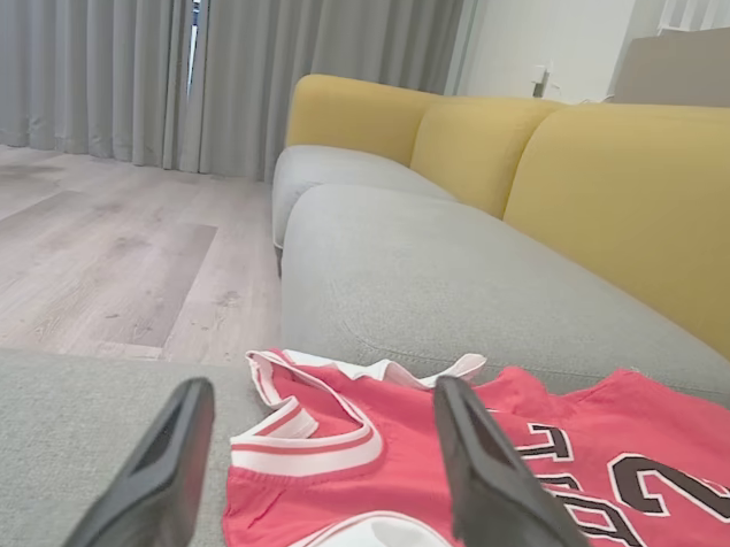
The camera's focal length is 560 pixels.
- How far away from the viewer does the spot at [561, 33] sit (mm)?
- Somewhere near 2228 millimetres.
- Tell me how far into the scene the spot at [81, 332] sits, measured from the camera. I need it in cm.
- It's 118.5 centimetres away.
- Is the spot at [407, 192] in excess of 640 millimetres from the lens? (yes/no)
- yes
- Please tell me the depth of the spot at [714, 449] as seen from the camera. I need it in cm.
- 38.9 centimetres from the camera.
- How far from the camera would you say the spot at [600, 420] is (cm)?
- Estimated at 41.4 centimetres.
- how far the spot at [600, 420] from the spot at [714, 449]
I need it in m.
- Just about 0.074 metres.
